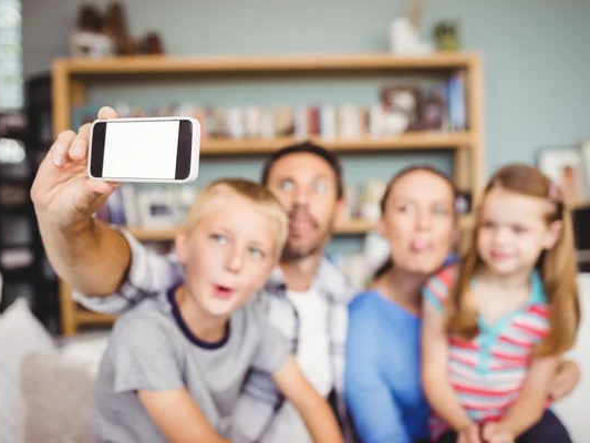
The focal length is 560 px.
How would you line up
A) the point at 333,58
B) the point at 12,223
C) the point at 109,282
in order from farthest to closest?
the point at 12,223, the point at 333,58, the point at 109,282

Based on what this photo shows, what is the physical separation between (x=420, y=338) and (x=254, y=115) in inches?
86.3

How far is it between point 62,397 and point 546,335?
93 centimetres

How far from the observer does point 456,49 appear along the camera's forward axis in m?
3.09

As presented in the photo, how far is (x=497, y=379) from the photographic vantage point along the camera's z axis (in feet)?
3.48

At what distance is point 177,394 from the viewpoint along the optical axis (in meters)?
0.77

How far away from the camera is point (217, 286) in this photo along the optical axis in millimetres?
808

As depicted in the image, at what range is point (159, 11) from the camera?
3.40m

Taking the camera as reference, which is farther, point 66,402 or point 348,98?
point 348,98

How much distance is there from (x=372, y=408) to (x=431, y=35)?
283 centimetres

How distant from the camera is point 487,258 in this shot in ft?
3.60

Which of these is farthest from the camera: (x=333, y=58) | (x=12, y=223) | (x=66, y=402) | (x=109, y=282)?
(x=12, y=223)

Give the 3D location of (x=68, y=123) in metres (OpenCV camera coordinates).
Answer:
(-1.23, -0.53, 3.07)

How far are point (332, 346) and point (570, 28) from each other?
315 cm

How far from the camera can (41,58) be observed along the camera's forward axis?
3473 mm

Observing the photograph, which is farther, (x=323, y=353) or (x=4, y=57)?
(x=4, y=57)

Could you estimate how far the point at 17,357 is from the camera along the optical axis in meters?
1.17

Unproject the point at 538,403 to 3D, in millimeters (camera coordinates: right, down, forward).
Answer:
(442, 330, 1015)

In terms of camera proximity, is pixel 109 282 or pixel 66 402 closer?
pixel 109 282

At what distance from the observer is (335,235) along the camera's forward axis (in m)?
3.33

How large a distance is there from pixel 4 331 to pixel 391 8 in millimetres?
2896

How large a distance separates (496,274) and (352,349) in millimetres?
344

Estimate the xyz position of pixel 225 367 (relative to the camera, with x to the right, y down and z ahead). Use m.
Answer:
(-0.11, 0.23, 0.87)
